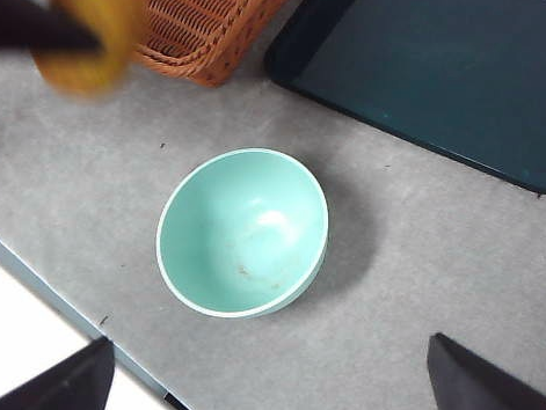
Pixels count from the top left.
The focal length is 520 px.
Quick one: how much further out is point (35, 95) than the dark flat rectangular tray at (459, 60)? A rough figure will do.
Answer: 129 mm.
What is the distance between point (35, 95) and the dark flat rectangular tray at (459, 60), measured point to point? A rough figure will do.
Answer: 406 mm.
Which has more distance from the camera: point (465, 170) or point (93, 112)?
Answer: Point (93, 112).
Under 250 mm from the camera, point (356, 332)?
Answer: No.
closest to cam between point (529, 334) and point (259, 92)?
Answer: Point (529, 334).
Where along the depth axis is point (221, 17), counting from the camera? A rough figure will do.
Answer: 494 mm.
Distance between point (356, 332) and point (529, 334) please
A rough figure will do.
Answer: 105 mm.
